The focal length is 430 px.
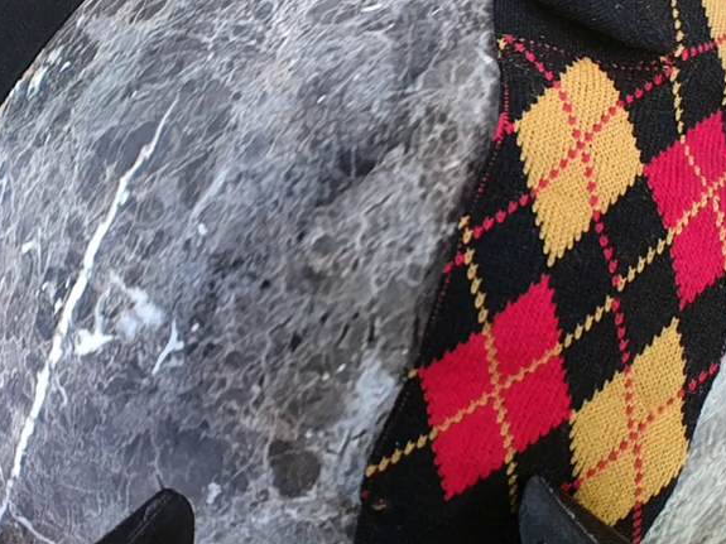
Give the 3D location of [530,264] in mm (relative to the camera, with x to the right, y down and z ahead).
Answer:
(38, -2, 94)

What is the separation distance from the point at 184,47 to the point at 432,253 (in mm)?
111

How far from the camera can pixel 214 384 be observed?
4.56 inches

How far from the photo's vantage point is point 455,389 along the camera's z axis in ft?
0.314

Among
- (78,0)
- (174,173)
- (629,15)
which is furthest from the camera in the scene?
(78,0)

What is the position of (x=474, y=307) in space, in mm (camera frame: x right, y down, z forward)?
(25, 8, 97)

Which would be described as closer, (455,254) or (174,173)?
(455,254)

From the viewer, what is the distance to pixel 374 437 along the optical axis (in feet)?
0.346

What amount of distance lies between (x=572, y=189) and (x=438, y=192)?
33 mm

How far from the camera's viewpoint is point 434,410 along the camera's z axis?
9.6 centimetres

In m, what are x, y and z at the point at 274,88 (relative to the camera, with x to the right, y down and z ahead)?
(-0.026, -0.055, 0.120)

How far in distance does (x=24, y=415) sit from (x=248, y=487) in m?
0.109

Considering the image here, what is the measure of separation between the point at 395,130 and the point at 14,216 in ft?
0.530

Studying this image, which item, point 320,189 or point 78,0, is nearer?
point 320,189

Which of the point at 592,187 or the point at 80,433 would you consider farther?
the point at 80,433

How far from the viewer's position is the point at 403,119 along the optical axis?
0.111m

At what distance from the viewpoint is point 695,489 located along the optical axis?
85 mm

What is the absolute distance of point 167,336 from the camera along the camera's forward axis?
0.120 meters

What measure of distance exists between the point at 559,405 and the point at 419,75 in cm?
9.2

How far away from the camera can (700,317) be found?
83mm

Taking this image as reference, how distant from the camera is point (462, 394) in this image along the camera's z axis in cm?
9.5

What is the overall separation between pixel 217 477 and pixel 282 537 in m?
0.026

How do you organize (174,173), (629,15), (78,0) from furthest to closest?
(78,0) > (174,173) > (629,15)
